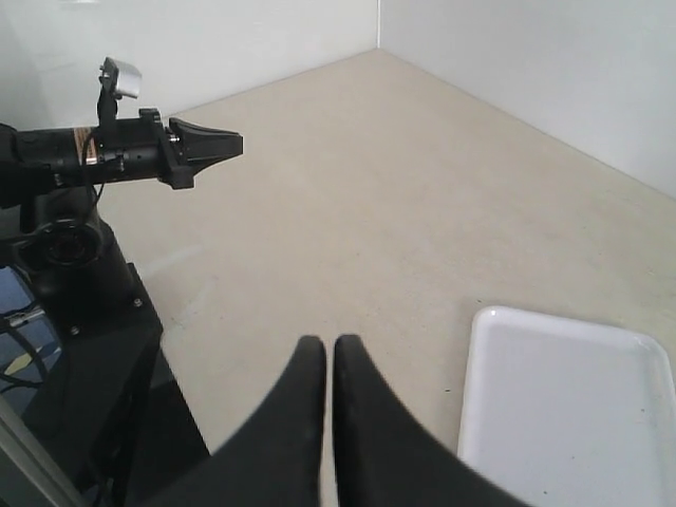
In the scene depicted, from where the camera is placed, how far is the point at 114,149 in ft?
1.682

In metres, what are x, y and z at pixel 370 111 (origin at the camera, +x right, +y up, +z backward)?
(0.066, 0.232, -1.010)

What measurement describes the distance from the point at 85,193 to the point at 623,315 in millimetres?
603

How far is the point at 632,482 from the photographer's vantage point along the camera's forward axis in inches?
18.23

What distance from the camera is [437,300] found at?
636mm

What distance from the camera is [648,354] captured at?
55.7 cm

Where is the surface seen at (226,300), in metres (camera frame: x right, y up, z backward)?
(-0.139, -0.087, -0.658)

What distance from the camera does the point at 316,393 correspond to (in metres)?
0.090

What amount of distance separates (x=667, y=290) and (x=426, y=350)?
0.992 feet

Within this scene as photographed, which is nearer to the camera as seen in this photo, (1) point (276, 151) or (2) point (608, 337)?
(2) point (608, 337)

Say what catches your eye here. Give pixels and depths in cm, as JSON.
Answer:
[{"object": "tray", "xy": [565, 406], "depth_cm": 52.1}]

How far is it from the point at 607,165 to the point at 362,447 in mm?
869

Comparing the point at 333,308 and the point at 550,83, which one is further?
the point at 550,83

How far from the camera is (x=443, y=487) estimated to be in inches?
2.44

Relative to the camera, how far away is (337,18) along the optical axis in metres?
1.126

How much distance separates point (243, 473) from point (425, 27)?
3.637 ft

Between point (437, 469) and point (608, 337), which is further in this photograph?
point (608, 337)

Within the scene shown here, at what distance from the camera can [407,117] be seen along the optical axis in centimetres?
97.9
